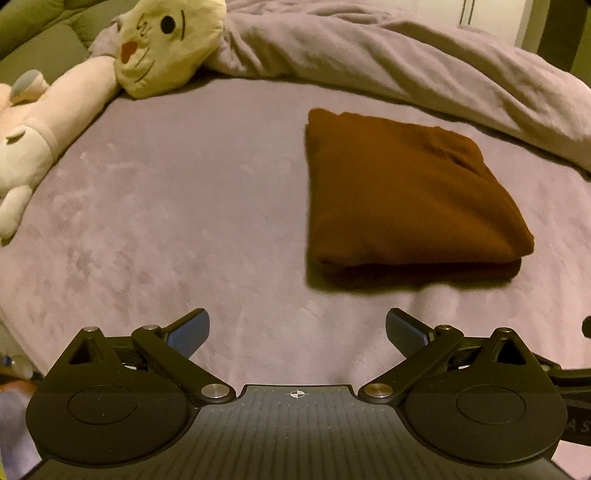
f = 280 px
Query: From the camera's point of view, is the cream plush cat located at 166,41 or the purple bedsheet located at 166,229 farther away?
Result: the cream plush cat
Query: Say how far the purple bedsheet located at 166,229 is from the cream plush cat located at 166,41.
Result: roughly 16.0 in
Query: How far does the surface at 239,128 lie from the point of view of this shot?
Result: roughly 14.7 in
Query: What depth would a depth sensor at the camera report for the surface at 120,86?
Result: roughly 18.8 in
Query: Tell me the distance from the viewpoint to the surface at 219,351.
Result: roughly 8.0 in
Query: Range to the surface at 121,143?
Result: roughly 14.6 in
